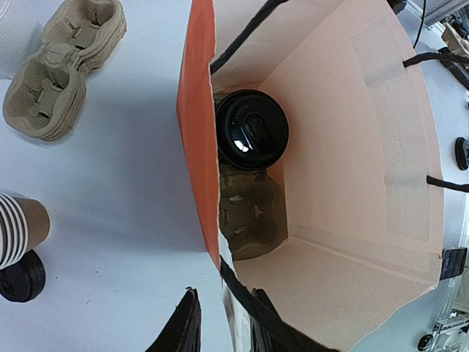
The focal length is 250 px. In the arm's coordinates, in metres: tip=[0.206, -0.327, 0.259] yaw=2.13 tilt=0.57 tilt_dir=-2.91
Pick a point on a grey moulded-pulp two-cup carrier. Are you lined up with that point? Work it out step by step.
Grey moulded-pulp two-cup carrier: pixel (45, 97)
Spot straight below the gripper: (190, 227)
Offset right in the picture ≈ -0.218 m
Offset up in the picture ≈ 0.173 m
Picture right, in the arm's axes = (cos(yaw), sin(yaw)) = (cos(2.13), sin(2.13)) = (-0.531, 0.848)
Picture up, in the arm's axes = (-sin(yaw), cos(yaw)) = (-0.848, -0.531)
Move = offset right · picture right + offset up · picture up = -0.218 · (-0.531, 0.848) + 0.173 · (-0.848, -0.531) = (-0.031, -0.277) m
Target = tip + move = (0.206, -0.327) + (-0.031, -0.277) = (0.175, -0.604) m
Distance to move = √((-0.031)² + (-0.277)²) = 0.279 m
Lined up (within 0.02 m)? 0.279 ≥ 0.02, so no
